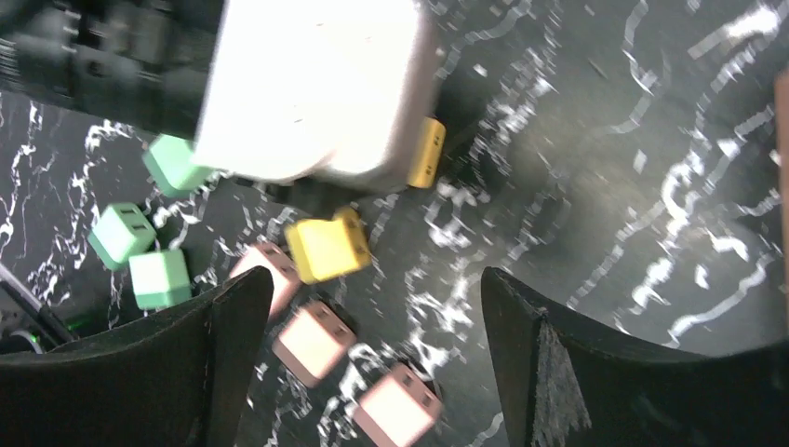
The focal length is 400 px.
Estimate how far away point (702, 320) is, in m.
0.22
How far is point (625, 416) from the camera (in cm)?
5.7
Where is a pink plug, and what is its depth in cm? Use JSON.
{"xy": [264, 255], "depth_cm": 28.8}
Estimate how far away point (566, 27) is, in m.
0.22
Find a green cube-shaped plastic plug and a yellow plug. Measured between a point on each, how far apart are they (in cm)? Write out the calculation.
Green cube-shaped plastic plug: pixel (122, 237), depth ≈ 33.8 cm
Yellow plug: pixel (434, 132), depth ≈ 24.2 cm
Difference in the image plane ≈ 26.2 cm
Depth difference = 33.8 - 24.2 = 9.6 cm
Straight-line distance = √(difference in the image plane² + depth difference²) = √(26.2² + 9.6²) = 27.9 cm
